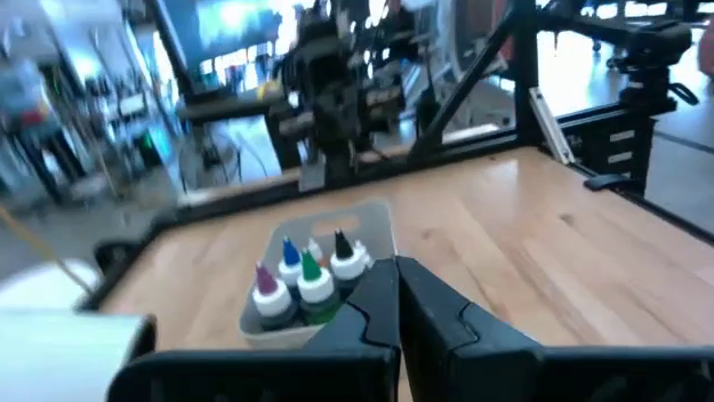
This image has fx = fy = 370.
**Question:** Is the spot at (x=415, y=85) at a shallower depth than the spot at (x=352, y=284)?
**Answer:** No

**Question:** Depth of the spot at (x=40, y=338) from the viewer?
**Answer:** Approx. 22 cm

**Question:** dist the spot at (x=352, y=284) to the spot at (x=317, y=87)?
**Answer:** Approx. 29 cm

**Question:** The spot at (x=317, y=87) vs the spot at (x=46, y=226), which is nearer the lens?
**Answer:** The spot at (x=317, y=87)

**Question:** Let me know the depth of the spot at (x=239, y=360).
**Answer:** Approx. 4 cm

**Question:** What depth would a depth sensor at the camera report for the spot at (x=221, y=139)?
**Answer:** Approx. 335 cm

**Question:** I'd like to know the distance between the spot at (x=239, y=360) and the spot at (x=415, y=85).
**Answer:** Approx. 110 cm

